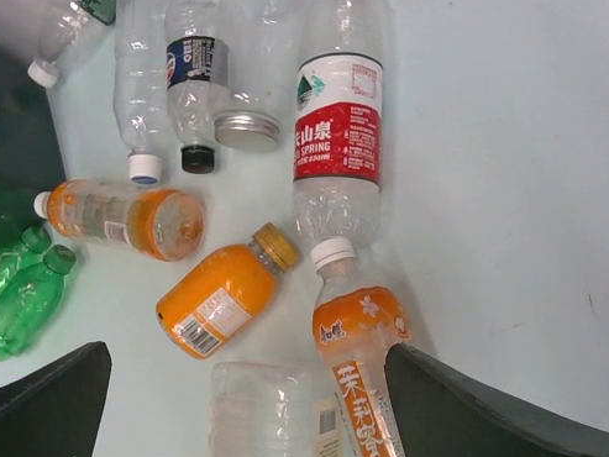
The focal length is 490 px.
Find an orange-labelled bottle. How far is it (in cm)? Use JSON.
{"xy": [232, 285], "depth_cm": 36.3}
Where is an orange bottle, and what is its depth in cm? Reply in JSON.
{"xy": [358, 316], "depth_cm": 30.1}
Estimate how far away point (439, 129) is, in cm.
34.4
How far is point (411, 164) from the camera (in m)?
0.352
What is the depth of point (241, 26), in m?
0.420
